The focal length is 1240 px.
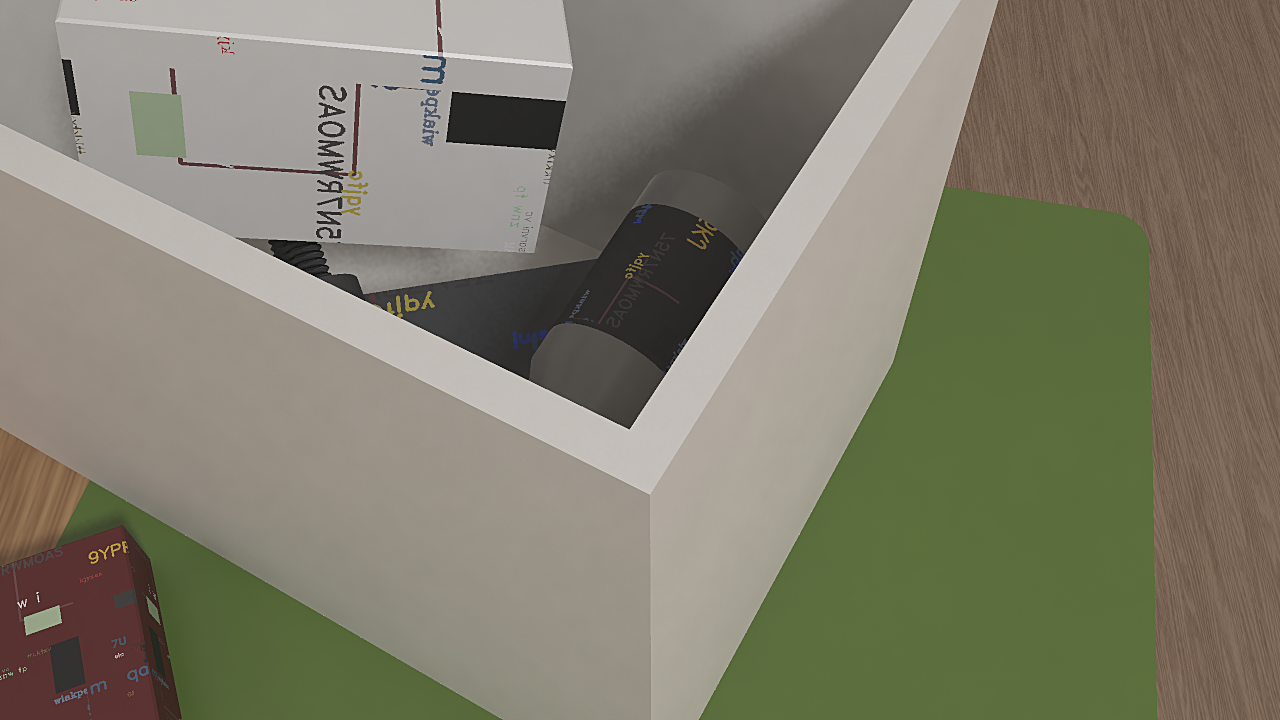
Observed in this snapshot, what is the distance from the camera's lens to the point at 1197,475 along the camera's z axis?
149.5cm

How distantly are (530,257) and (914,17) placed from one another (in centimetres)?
26.5

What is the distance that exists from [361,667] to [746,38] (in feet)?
0.82

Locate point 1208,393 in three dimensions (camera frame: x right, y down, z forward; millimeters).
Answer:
(717, 42, 1559)

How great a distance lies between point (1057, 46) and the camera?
6.271ft

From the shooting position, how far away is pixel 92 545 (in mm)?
426

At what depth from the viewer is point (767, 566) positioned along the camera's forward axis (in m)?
0.41

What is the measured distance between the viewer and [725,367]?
0.24m

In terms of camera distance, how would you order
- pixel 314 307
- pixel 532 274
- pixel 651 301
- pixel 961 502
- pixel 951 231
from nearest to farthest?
pixel 314 307
pixel 651 301
pixel 532 274
pixel 961 502
pixel 951 231

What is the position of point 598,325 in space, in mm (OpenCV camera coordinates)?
(-12, -10, 361)

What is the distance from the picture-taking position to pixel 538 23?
346 millimetres

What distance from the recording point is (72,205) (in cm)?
26.2

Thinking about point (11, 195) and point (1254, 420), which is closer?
point (11, 195)

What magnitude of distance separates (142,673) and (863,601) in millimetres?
246

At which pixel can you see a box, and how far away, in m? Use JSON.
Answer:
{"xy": [326, 113], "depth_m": 0.339}

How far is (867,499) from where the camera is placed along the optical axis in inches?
18.38

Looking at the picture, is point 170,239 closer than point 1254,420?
Yes

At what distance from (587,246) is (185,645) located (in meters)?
0.23
